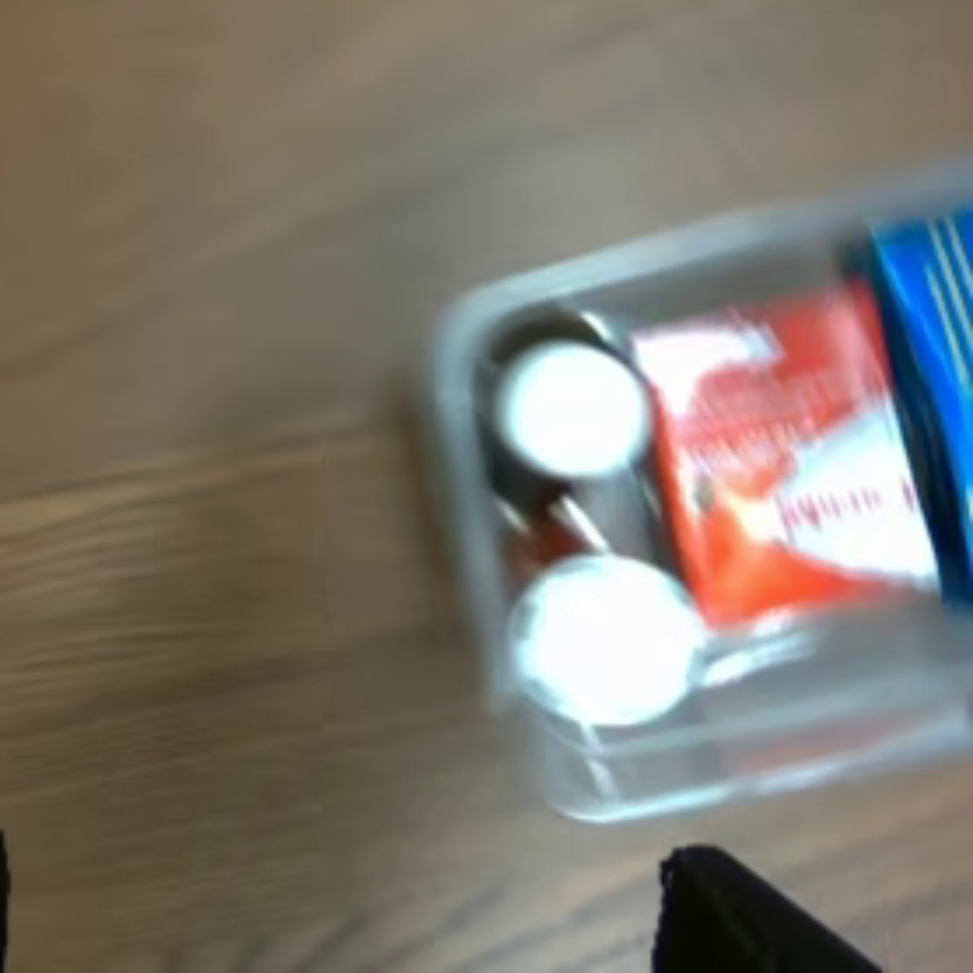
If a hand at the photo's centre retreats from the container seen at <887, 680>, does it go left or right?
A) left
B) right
A

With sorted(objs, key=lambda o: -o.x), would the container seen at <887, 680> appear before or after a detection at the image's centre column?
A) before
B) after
A

